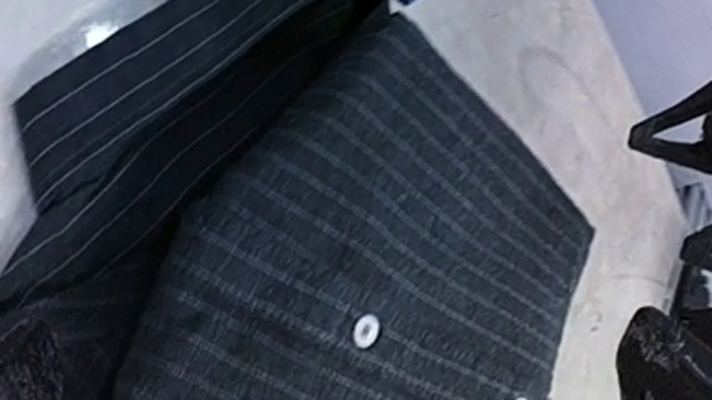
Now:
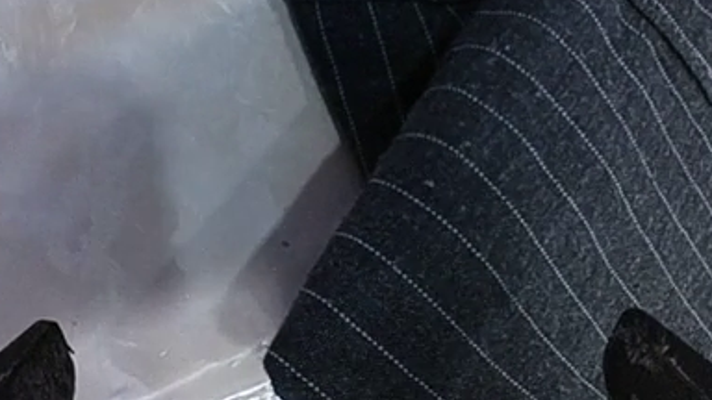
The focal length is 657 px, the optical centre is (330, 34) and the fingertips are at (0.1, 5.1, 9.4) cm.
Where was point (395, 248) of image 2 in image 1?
out of view
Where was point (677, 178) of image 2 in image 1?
out of view
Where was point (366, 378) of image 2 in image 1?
out of view
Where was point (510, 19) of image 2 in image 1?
[145, 365]
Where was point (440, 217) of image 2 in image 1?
out of view
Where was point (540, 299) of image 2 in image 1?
out of view
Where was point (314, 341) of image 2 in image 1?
out of view
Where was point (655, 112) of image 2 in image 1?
[277, 382]
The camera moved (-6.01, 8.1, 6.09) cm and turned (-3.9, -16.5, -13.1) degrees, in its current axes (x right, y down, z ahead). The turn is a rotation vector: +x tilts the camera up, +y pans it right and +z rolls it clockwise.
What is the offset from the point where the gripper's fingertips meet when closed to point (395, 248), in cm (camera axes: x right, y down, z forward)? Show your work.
Same point in image 1: out of view, so can't triangulate
Depth by eye ≈ 11.1 cm
Right of the camera ≈ 1.2 cm
Down from the camera ≈ 3.8 cm
From the fingertips = (right, down, depth) − fingertips = (1.2, 3.8, 11.1) − (0.1, 5.1, 9.4) = (1.1, -1.3, 1.7) cm
Between the fingers? no
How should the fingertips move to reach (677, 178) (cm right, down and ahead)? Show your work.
Same point in image 1: out of view, so can't triangulate
Depth by eye ≈ 13.9 cm
Right of the camera ≈ 8.3 cm
Down from the camera ≈ 3.4 cm
From the fingertips = (right, down, depth) − fingertips = (8.3, 3.4, 13.9) − (0.1, 5.1, 9.4) = (8.2, -1.7, 4.5) cm
Between the fingers? no
